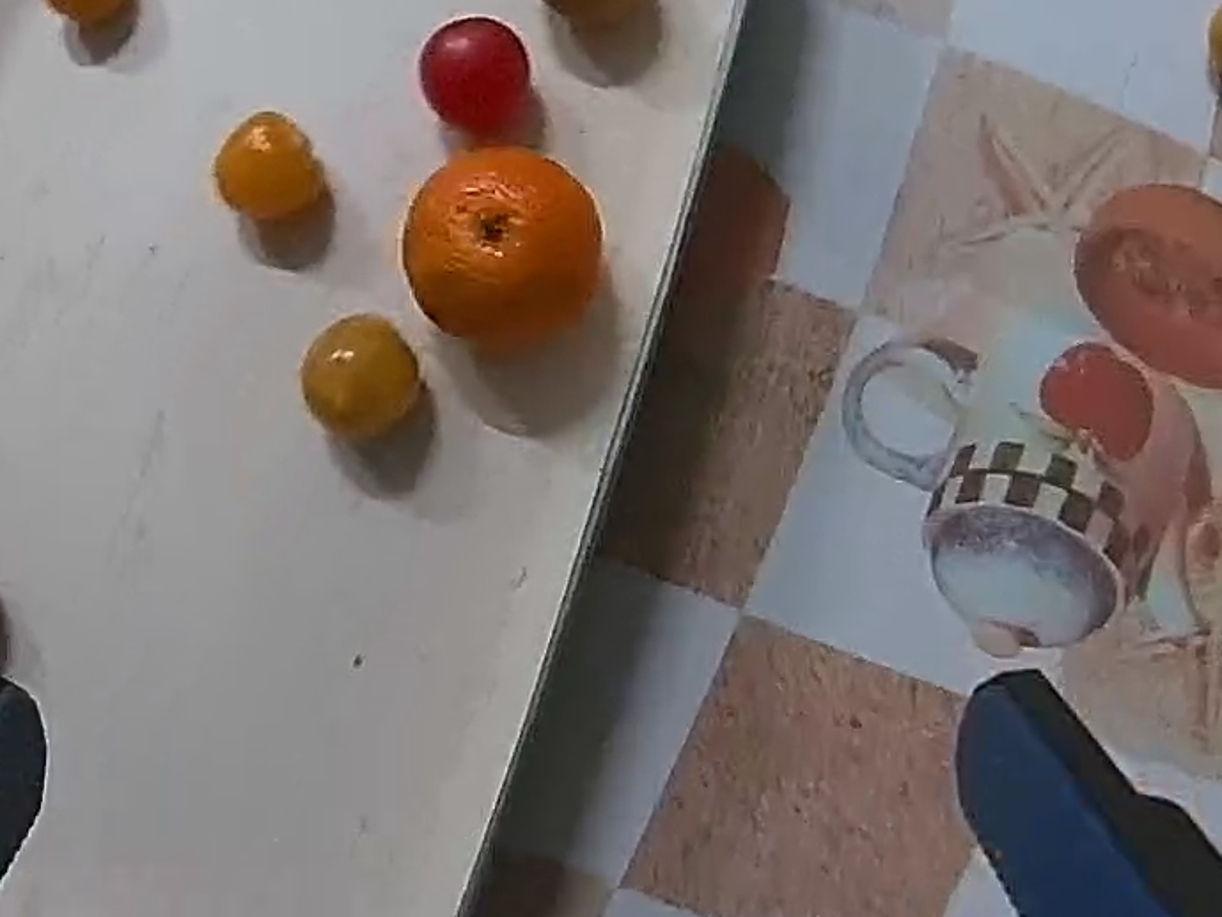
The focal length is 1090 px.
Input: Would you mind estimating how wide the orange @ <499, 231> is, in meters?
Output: Around 0.036 m
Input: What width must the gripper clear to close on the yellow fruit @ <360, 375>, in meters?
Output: Around 0.022 m
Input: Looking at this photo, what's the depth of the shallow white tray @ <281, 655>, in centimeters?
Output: Around 21.5 cm
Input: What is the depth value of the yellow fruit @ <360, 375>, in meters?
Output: Around 0.203 m
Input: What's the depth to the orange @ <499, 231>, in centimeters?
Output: Around 19.3 cm
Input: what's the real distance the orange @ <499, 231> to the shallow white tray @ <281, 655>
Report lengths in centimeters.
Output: Around 9.7 cm
